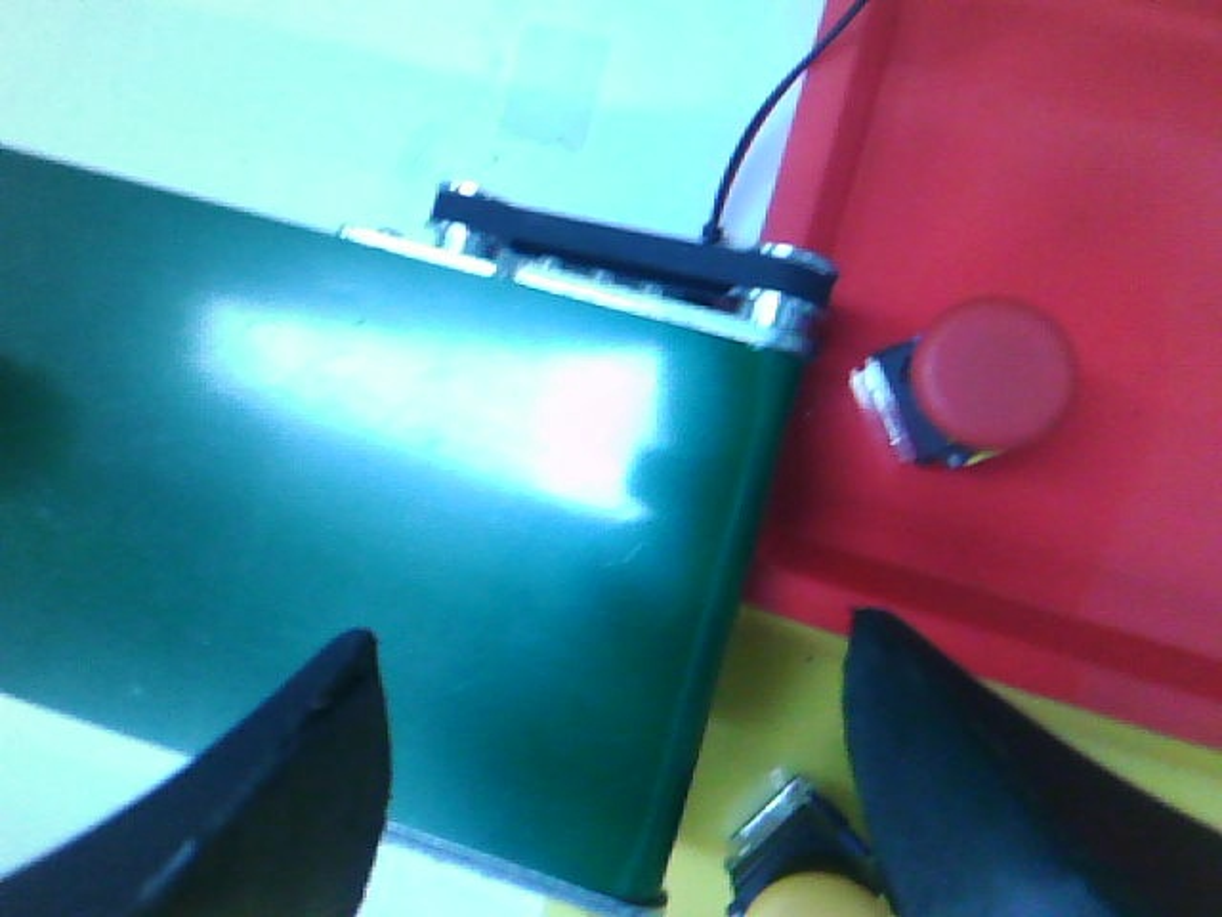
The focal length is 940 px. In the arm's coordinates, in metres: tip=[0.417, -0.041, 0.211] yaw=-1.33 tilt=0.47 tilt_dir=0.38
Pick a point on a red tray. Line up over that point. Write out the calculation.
Red tray: pixel (1012, 148)
Going straight down, the gripper lands at: (659, 615)
Gap right in the picture ≈ 0.115 m
Gap up in the picture ≈ 0.142 m
Picture right, in the arm's axes = (cos(yaw), sin(yaw)) = (cos(-1.33), sin(-1.33)) = (0.238, -0.971)
Picture up, in the arm's axes = (-sin(yaw), cos(yaw)) = (0.971, 0.238)
Move = gap right × picture right + gap up × picture up = 0.115 × (0.238, -0.971) + 0.142 × (0.971, 0.238) = (0.165, -0.078) m
New position = tip + move = (0.417, -0.041) + (0.165, -0.078) = (0.582, -0.119) m
Length of the move = √(0.165² + (-0.078)²) = 0.183 m
Lined up to begin with (within 0.02 m)? 0.183 ≥ 0.02, so no
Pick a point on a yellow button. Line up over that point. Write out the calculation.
Yellow button: pixel (829, 889)
Going straight down, the gripper lands at: (659, 615)
Gap right in the picture ≈ 0.039 m
Gap up in the picture ≈ -0.065 m
Picture right, in the arm's axes = (cos(yaw), sin(yaw)) = (cos(-1.33), sin(-1.33)) = (0.238, -0.971)
Picture up, in the arm's axes = (-sin(yaw), cos(yaw)) = (0.971, 0.238)
Move = gap right × picture right + gap up × picture up = 0.039 × (0.238, -0.971) + (-0.065) × (0.971, 0.238) = (-0.054, -0.053) m
New position = tip + move = (0.417, -0.041) + (-0.054, -0.053) = (0.363, -0.094) m
Length of the move = √((-0.054)² + (-0.053)²) = 0.076 m
Lined up to begin with (within 0.02 m)? 0.076 ≥ 0.02, so no
